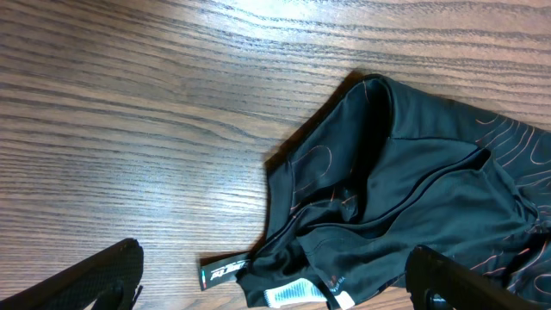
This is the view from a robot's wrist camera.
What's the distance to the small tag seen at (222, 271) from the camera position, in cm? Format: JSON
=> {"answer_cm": 21.6}
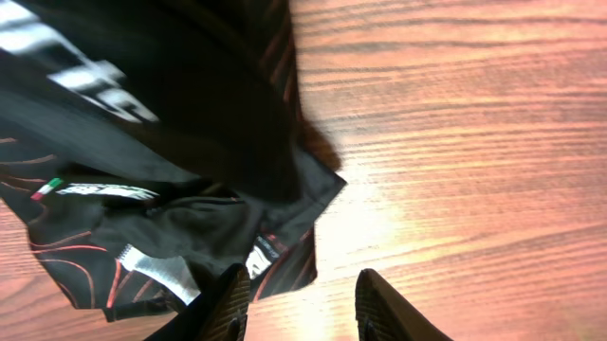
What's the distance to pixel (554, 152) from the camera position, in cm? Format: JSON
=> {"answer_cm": 16.9}
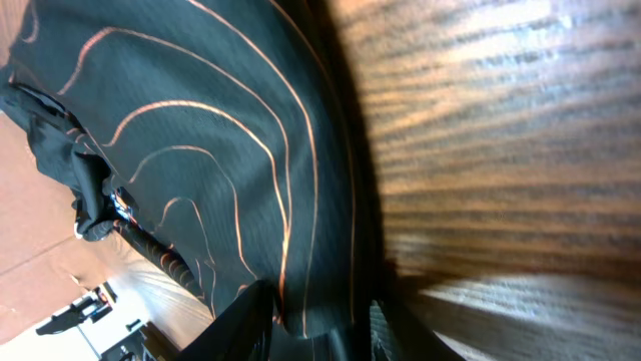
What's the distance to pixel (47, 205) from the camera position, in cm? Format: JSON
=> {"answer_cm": 81.6}
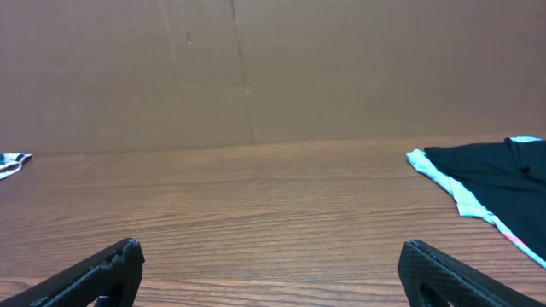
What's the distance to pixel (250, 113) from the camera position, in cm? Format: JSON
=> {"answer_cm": 61.3}
